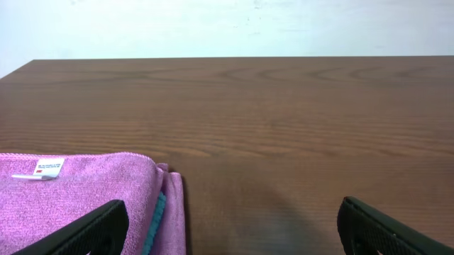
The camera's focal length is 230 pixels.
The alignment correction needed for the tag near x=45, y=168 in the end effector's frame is 0.159 m left and 0.047 m down.
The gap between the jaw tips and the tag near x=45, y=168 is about 0.189 m.
